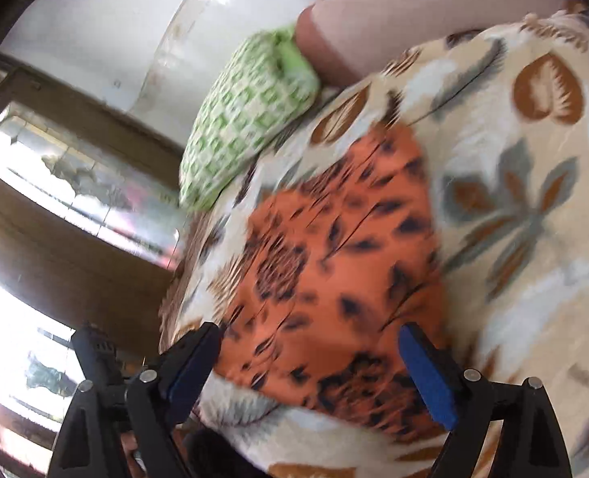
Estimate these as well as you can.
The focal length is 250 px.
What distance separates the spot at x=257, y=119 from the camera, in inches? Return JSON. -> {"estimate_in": 19.3}
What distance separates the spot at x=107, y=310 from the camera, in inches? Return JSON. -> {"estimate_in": 30.6}
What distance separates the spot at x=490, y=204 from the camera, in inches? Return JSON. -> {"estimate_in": 6.2}
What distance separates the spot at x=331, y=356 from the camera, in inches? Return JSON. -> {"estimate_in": 6.9}
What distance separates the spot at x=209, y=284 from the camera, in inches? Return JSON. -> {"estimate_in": 19.1}
